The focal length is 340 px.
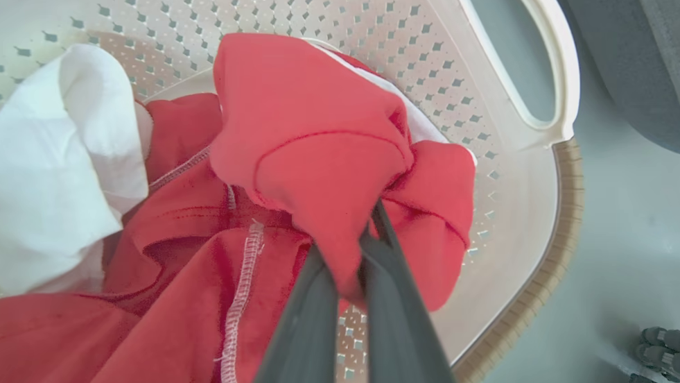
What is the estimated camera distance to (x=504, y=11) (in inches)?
13.17

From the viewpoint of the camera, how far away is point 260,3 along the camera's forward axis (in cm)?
21.9

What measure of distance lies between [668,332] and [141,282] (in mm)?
497

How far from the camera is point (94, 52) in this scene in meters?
0.162

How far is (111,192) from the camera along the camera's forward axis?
177 mm

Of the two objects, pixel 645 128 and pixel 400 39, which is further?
pixel 645 128

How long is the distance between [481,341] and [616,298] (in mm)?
385

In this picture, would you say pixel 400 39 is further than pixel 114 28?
Yes

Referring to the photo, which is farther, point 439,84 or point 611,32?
point 611,32

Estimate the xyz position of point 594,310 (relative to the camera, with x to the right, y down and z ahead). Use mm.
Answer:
(303, 142, 377)

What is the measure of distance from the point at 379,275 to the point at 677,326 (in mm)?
609

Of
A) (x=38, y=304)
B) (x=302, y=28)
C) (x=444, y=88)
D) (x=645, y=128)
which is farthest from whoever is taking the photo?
(x=645, y=128)

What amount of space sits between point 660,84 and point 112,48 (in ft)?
1.296

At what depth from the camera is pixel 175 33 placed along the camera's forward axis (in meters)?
0.202

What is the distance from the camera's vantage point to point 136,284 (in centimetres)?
17.4

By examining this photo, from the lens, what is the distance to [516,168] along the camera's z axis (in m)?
0.178

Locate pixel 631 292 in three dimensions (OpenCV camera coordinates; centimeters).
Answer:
(37.1, 12.9, 39.9)

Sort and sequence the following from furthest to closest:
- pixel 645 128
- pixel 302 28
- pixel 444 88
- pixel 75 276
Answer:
pixel 645 128 > pixel 302 28 > pixel 444 88 > pixel 75 276

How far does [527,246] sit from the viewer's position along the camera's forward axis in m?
0.160

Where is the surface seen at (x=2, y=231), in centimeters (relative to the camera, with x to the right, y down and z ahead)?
(-15.3, 1.8, 14.7)

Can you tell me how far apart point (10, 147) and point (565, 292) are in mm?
483

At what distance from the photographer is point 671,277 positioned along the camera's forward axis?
42.5 centimetres

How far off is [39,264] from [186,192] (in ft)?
0.241
